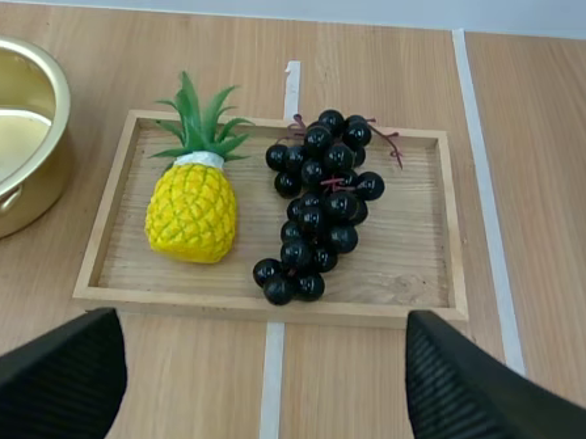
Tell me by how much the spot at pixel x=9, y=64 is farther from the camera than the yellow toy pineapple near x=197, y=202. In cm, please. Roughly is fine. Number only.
7
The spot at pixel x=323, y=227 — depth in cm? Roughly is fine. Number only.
33
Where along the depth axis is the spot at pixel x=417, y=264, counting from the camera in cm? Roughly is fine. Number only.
37
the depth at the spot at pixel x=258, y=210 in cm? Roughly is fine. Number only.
39
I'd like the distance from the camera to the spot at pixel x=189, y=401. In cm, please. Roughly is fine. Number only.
33
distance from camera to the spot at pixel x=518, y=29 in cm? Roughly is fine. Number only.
50
